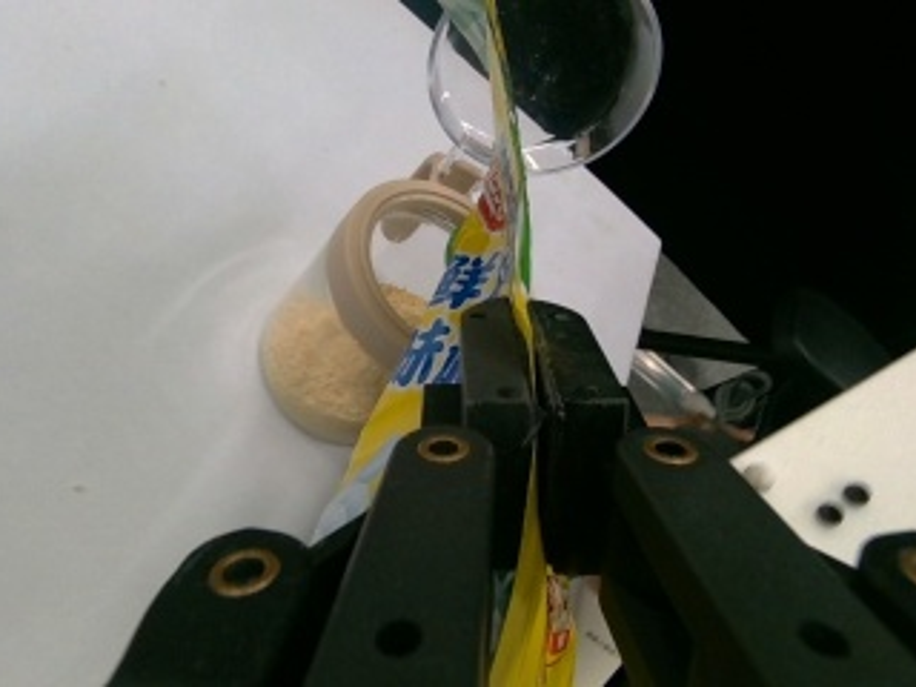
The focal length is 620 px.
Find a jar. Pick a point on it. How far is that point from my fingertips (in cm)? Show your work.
Where the fingertips would meet: pixel (508, 385), depth ≈ 11.4 cm
Jar: pixel (347, 313), depth ≈ 21.0 cm
Ahead = object depth - fingertip depth = 21.0 - 11.4 = 9.6 cm
Right of the fingertips ≈ -4.6 cm
Down from the fingertips ≈ -1.8 cm
Straight-line distance = √(ahead² + right² + down²) = √(9.6² + (-4.6)² + (-1.8)²) = 10.8 cm
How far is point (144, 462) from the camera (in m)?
0.233
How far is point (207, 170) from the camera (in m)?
0.297
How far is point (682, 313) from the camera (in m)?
1.685
